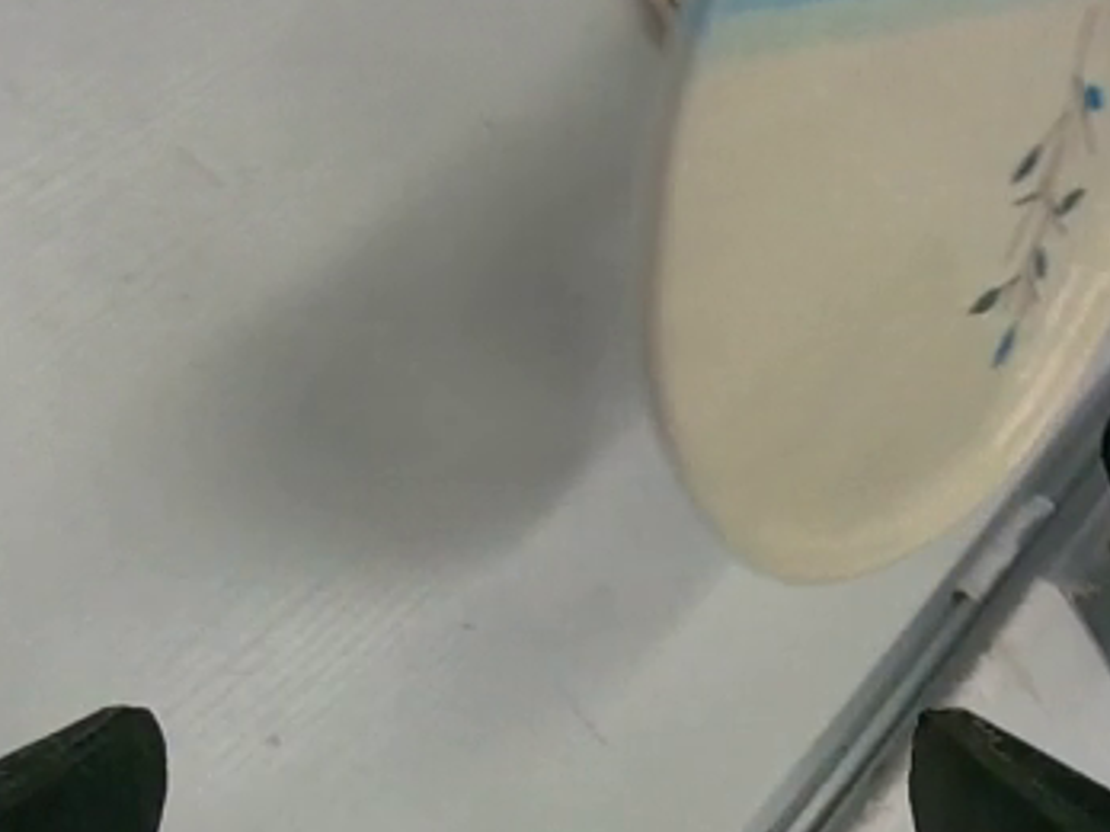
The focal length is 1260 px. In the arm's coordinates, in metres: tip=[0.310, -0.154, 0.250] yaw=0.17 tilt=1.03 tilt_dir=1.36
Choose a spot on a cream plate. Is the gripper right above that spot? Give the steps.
Cream plate: pixel (916, 193)
Spot straight below the gripper: (106, 678)
Error right in the picture ≈ 0.135 m
Error up in the picture ≈ 0.110 m
Picture right, in the arm's axes = (cos(yaw), sin(yaw)) = (cos(0.17), sin(0.17)) = (0.986, 0.169)
Picture up, in the arm's axes = (-sin(yaw), cos(yaw)) = (-0.169, 0.986)
Move = error right · picture right + error up · picture up = 0.135 · (0.986, 0.169) + 0.110 · (-0.169, 0.986) = (0.115, 0.131) m
Target = tip + move = (0.310, -0.154) + (0.115, 0.131) = (0.425, -0.023) m
Length of the move = √(0.115² + 0.131²) = 0.174 m
Lined up (within 0.02 m)? 0.174 ≥ 0.02, so no
